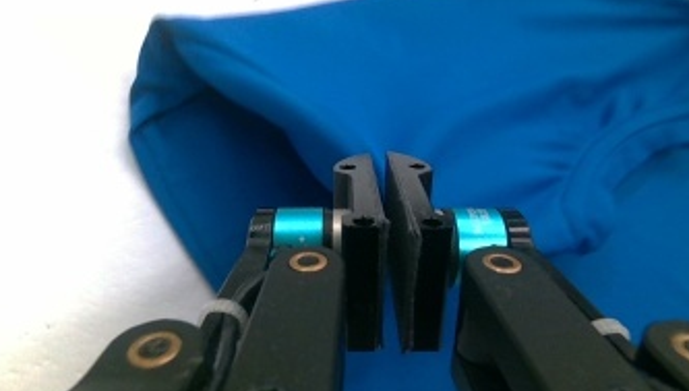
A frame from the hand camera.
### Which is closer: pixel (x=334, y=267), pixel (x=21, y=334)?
pixel (x=334, y=267)

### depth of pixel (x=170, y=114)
16.4 centimetres

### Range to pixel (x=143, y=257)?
13.9 centimetres

